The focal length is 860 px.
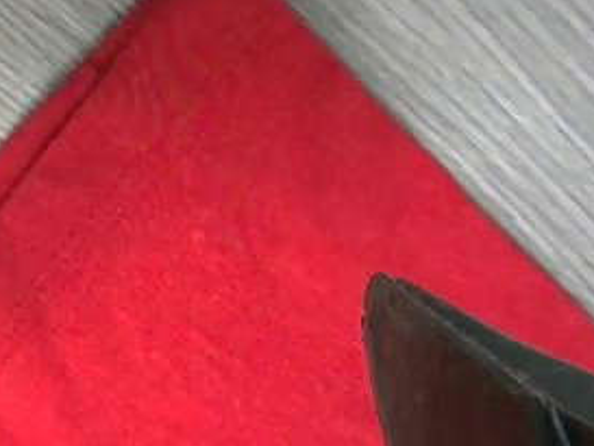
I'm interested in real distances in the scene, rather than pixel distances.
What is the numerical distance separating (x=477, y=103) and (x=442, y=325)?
0.085 m

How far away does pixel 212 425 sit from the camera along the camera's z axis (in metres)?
0.222

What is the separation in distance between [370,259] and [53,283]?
7.4cm

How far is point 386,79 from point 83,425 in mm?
113

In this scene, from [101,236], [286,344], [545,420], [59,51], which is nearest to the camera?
[545,420]

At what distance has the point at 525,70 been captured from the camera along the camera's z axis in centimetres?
19.1

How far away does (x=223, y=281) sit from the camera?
20.1 cm

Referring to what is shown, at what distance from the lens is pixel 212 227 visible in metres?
0.193

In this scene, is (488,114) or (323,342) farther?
(323,342)

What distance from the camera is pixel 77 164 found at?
0.577 ft

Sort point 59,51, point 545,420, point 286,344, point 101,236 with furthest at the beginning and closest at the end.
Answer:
point 286,344 → point 101,236 → point 59,51 → point 545,420

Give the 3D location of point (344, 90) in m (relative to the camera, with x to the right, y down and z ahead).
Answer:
(0.010, -0.028, 0.183)

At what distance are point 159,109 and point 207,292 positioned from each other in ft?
0.160

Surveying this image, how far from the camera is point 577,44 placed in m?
0.190

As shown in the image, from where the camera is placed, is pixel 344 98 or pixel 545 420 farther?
pixel 344 98

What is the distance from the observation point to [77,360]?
0.667ft

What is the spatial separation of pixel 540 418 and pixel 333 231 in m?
0.113

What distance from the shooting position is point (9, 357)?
0.199 metres

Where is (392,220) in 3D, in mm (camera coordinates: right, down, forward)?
(21, -1, 203)

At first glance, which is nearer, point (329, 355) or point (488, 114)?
point (488, 114)

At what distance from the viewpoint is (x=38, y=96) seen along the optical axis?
0.559 ft

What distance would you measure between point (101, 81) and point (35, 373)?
7.7cm

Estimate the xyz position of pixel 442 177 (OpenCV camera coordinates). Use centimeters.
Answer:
(3.2, -1.1, 20.0)
